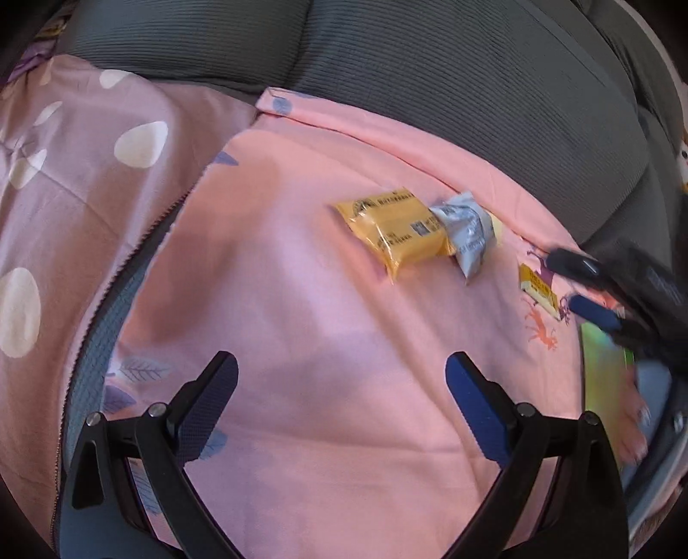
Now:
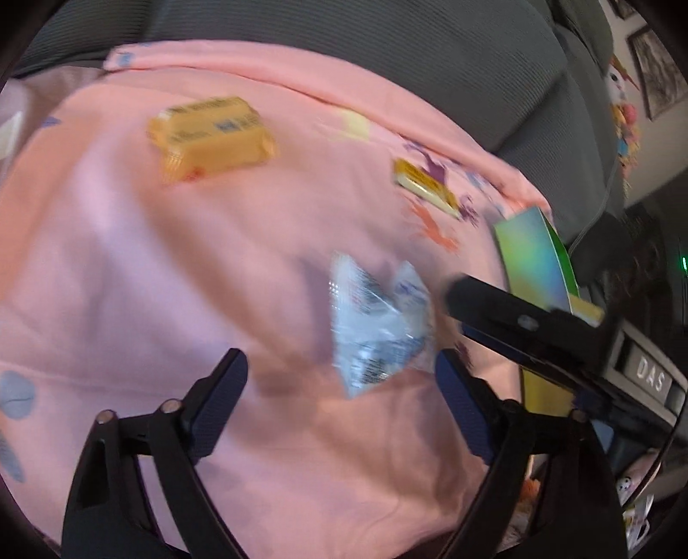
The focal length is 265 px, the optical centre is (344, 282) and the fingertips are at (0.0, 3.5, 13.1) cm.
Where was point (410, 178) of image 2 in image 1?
[531, 285]
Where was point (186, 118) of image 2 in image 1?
[382, 214]
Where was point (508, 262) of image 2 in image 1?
[587, 356]
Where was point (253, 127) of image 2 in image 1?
[437, 231]
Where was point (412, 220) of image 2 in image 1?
[530, 324]
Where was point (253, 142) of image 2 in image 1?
[437, 245]
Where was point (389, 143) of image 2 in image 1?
[516, 249]
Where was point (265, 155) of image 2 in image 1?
[439, 255]
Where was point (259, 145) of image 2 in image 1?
[441, 247]
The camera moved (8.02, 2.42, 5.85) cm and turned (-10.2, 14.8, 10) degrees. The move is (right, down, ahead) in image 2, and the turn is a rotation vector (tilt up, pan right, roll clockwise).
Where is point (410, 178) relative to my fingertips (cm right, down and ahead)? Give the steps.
Match in image 1: (531, 285)
Lens distortion: too large to triangulate
Depth ~ 24.4 cm
Right of the camera ~ 6.6 cm
Down from the camera ~ -10.3 cm
Offset = (right, down, depth) - fingertips = (6.6, -10.3, 24.4) - (0.0, 3.5, 13.1) = (6.6, -13.8, 11.3) cm
Between the fingers? no
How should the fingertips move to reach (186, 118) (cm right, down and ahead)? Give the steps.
Match in image 1: (382, 214)
Lens distortion: too large to triangulate
Depth ~ 12.9 cm
Right of the camera ~ -10.7 cm
Down from the camera ~ -11.1 cm
Offset = (right, down, depth) - fingertips = (-10.7, -11.1, 12.9) - (0.0, 3.5, 13.1) = (-10.7, -14.6, -0.2) cm
Between the fingers? no
